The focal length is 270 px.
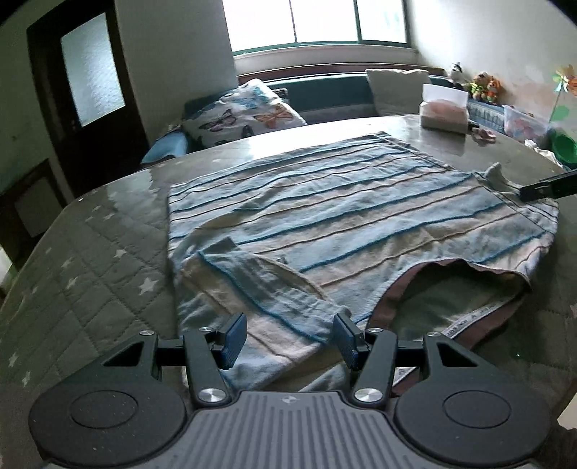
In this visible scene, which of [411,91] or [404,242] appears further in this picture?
[411,91]

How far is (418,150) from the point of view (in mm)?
422

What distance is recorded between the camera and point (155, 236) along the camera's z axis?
0.32m

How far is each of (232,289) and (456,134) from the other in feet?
1.98

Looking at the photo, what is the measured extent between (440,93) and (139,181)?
73.8 centimetres

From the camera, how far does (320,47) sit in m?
2.05

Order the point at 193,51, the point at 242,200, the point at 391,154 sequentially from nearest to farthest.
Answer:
the point at 242,200, the point at 391,154, the point at 193,51

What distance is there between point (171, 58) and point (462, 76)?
245.0 cm

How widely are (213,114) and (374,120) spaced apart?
118.0 cm

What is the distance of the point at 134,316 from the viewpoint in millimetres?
221

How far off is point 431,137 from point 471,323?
1.516 ft

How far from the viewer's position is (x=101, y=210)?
0.43 meters

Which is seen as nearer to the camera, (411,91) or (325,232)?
(325,232)

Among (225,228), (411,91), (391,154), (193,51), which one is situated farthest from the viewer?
(411,91)

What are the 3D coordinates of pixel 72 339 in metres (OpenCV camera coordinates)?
(-0.235, 0.093, 0.202)

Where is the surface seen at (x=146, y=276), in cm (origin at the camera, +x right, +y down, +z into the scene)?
(-16.1, 2.6, 26.3)

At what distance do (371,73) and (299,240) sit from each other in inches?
77.58

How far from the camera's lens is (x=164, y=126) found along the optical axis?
1.69 metres

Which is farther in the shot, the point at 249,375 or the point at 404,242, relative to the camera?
the point at 404,242

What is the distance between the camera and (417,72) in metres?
1.63

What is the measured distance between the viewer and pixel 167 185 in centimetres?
45.1

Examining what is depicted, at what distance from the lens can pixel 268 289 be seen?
21.5 centimetres

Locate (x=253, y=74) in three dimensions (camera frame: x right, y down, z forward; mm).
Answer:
(-339, -1492, 1889)
